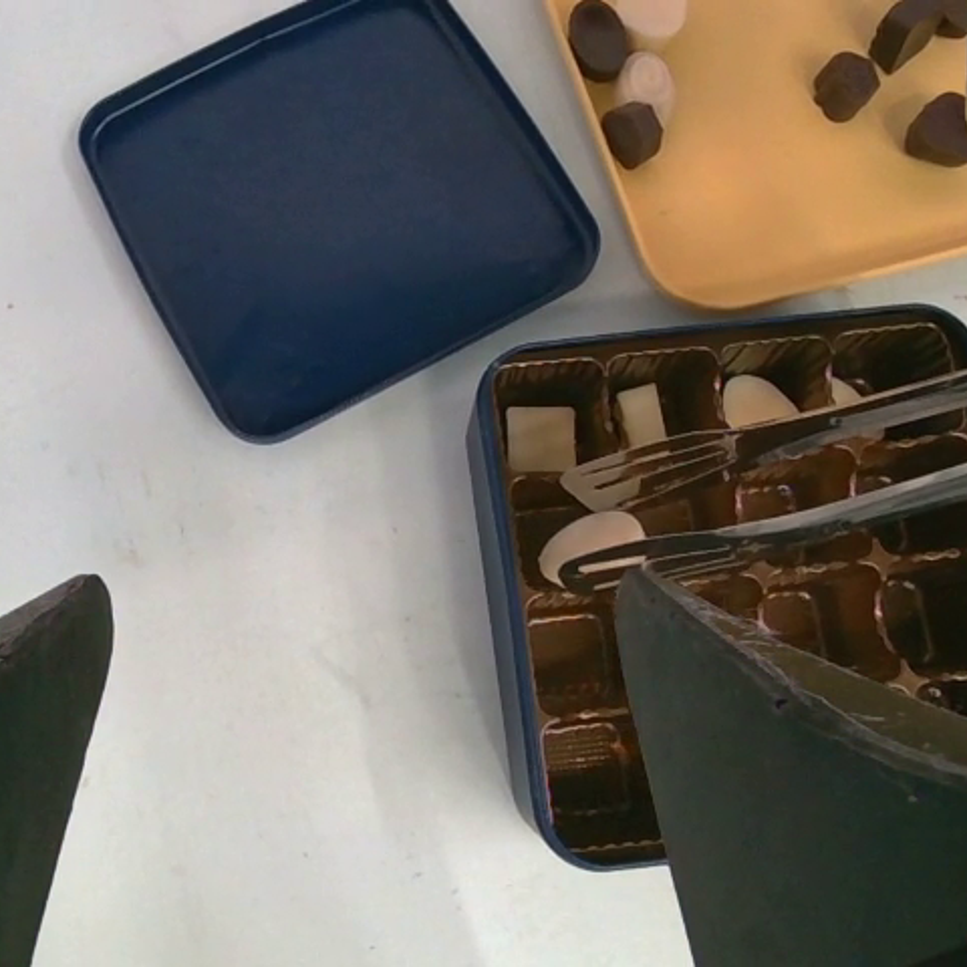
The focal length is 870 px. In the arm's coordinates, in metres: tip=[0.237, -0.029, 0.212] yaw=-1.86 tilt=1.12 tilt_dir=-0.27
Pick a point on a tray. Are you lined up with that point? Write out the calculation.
Tray: pixel (744, 192)
Where the gripper would land if it went straight down: (389, 647)
Gap right in the image ≈ 0.163 m
Gap up in the image ≈ 0.201 m
Image right, in the arm's axes = (cos(yaw), sin(yaw)) = (cos(-1.86), sin(-1.86)) = (-0.285, -0.958)
Image up, in the arm's axes = (-sin(yaw), cos(yaw)) = (0.958, -0.285)
Move = gap right × image right + gap up × image up = 0.163 × (-0.285, -0.958) + 0.201 × (0.958, -0.285) = (0.146, -0.213) m
Goal = tip + move = (0.237, -0.029) + (0.146, -0.213) = (0.383, -0.242) m
Length of the move = √(0.146² + (-0.213)²) = 0.258 m
Lined up (within 0.02 m)? 0.258 ≥ 0.02, so no
